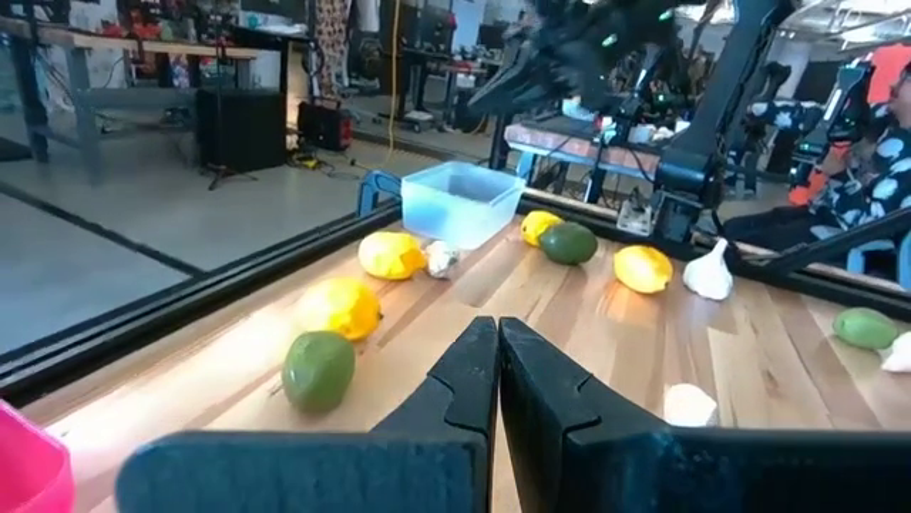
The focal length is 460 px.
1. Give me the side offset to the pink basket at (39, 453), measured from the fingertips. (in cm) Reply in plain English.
It comes to 17.7 cm to the left.
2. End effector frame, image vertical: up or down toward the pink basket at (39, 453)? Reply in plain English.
Go down to aim at the pink basket at (39, 453).
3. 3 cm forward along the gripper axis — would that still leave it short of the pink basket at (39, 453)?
yes
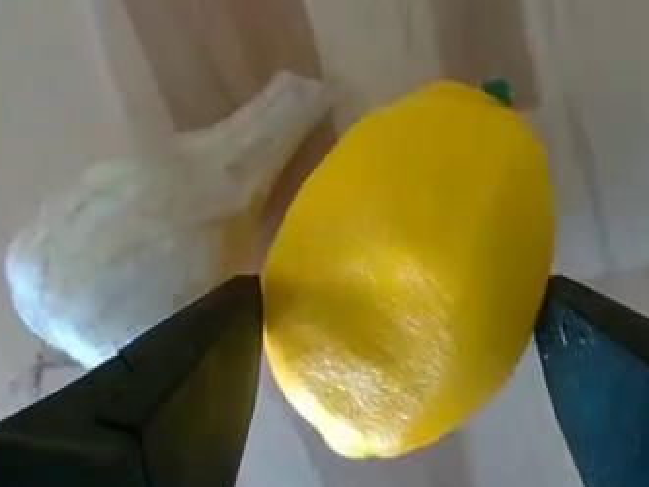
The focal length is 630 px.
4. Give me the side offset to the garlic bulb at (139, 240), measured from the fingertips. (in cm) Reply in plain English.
It comes to 4.6 cm to the left.
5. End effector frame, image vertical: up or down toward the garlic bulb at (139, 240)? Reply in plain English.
Go up to aim at the garlic bulb at (139, 240).
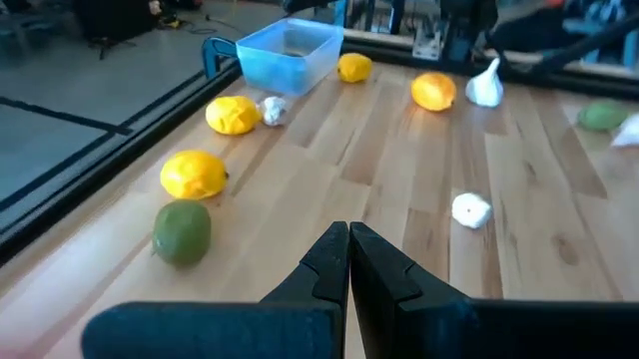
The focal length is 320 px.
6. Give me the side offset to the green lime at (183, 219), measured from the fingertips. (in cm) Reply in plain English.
It comes to 12.4 cm to the left.
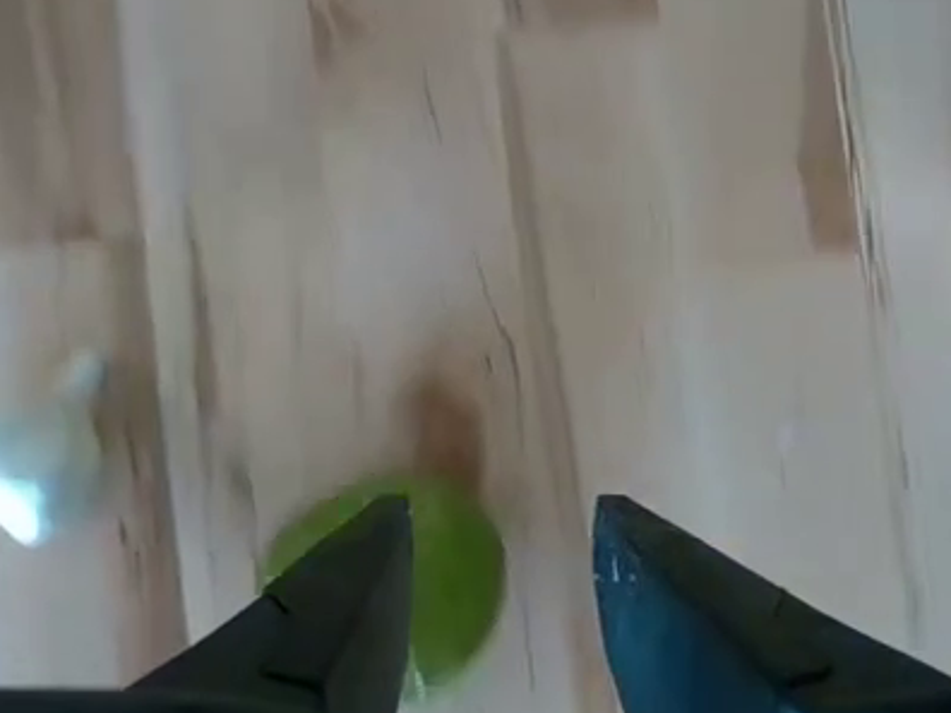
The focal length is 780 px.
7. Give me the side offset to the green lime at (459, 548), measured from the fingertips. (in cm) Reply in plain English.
It comes to 0.6 cm to the left.
